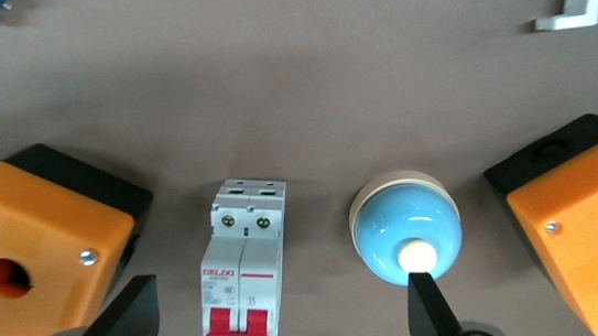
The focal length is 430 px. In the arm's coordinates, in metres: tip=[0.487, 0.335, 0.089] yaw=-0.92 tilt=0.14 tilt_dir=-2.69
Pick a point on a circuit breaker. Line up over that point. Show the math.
Circuit breaker: at (242, 259)
Where the gripper would land: (295, 185)
Error right in the picture ~ -0.022 m
Error up in the picture ~ -0.012 m
Picture right, in the arm's axes = (cos(yaw), sin(yaw)) = (cos(-0.92), sin(-0.92)) = (0.606, -0.796)
Picture up, in the arm's axes = (-sin(yaw), cos(yaw)) = (0.796, 0.606)
Move = error right * picture right + error up * picture up = -0.022 * (0.606, -0.796) + (-0.012) * (0.796, 0.606) = (-0.023, 0.010) m
Goal = tip + move = (0.487, 0.335) + (-0.023, 0.010) = (0.464, 0.345) m
Length of the move = sqrt((-0.023)**2 + 0.010**2) = 0.025 m
Lined up before moving (within 0.02 m)? 0.025 >= 0.02, so no
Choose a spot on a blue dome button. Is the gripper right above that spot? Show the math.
Blue dome button: at (406, 228)
Where the gripper would land: (295, 185)
Error right in the picture ~ 0.060 m
Error up in the picture ~ -0.009 m
Picture right, in the arm's axes = (cos(yaw), sin(yaw)) = (cos(-0.92), sin(-0.92)) = (0.606, -0.796)
Picture up, in the arm's axes = (-sin(yaw), cos(yaw)) = (0.796, 0.606)
Move = error right * picture right + error up * picture up = 0.060 * (0.606, -0.796) + (-0.009) * (0.796, 0.606) = (0.029, -0.053) m
Goal = tip + move = (0.487, 0.335) + (0.029, -0.053) = (0.516, 0.282) m
Length of the move = sqrt(0.029**2 + (-0.053)**2) = 0.060 m
Lined up (within 0.02 m)? 0.060 >= 0.02, so no
